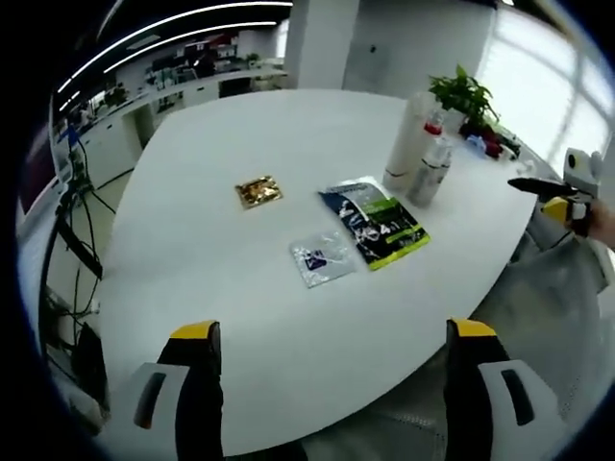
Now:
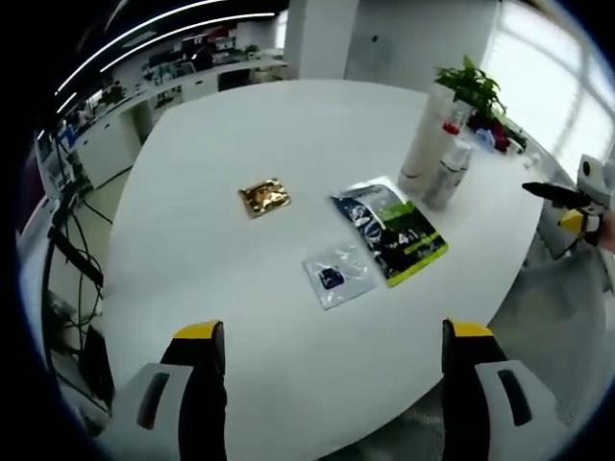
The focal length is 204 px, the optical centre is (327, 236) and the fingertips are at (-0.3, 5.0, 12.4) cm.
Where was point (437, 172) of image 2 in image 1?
[419, 170]
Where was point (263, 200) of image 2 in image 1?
[257, 194]
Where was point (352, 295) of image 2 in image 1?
[334, 276]
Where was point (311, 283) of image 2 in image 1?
[296, 265]
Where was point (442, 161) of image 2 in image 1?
[423, 160]
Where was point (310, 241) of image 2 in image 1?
[298, 230]
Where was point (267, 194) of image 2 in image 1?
[261, 189]
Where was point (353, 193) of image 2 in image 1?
[339, 189]
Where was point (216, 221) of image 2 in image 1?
[213, 212]
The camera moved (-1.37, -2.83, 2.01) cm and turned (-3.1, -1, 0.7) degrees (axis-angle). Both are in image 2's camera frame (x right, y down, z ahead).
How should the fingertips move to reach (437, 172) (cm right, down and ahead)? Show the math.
Match in image 1: (419, 170)
Lens distortion: large, but it mostly cancels out here
Without the rotation = (419, 170) rotated by (3.1, 1, -0.7) degrees = (424, 156)
Shift in y = 156 - 172 = -16 px
Pixels from centre = 156 - 236 = -80 px
Depth = (focal length * move down - pixels from centre * move ahead) / shift = (204 * (-2.83) - (-80) * 2.01) / (-16) = (-577.32 - (-160.8)) / (-16) = -416.52 / (-16) = 26.0 cm
Right of the camera: about 16.3 cm
Down from the camera: about -9.5 cm
From the fingertips = (right, down, depth) - fingertips = (16.3, -9.5, 26.0) - (-0.3, 5.0, 12.4) = (16.6, -14.5, 13.6) cm
Is that point where the fingertips would close? no
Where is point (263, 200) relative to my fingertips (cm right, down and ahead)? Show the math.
Match in image 1: (257, 194)
Lens distortion: small
Without the rotation = (257, 194) rotated by (3.1, 1, -0.7) degrees = (260, 183)
Shift in y = 183 - 200 = -17 px
Pixels from centre = 183 - 236 = -53 px
Depth = (focal length * move down - pixels from centre * move ahead) / shift = (204 * (-2.83) - (-53) * 2.01) / (-17) = (-577.32 - (-106.53)) / (-17) = -470.79 / (-17) = 27.7 cm
Right of the camera: about -9.1 cm
Down from the camera: about -5.1 cm
From the fingertips = (right, down, depth) - fingertips = (-9.1, -5.1, 27.7) - (-0.3, 5.0, 12.4) = (-8.8, -10.1, 15.3) cm
Is that point where the fingertips would close? no
